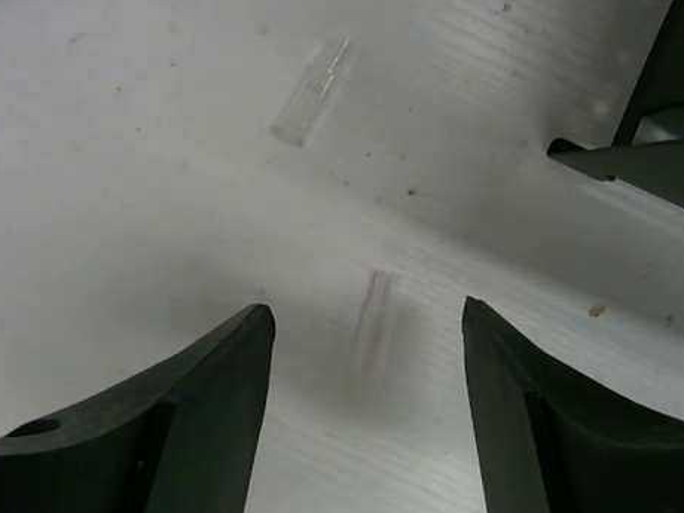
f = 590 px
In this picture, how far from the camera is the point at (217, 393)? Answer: around 10.6 cm
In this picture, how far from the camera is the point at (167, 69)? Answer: around 17.9 cm
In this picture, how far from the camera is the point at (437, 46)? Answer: around 17.4 cm
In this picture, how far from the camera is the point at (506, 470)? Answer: around 9.9 cm
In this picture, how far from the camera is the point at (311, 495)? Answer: around 19.6 cm
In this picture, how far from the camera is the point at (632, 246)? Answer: around 18.0 cm
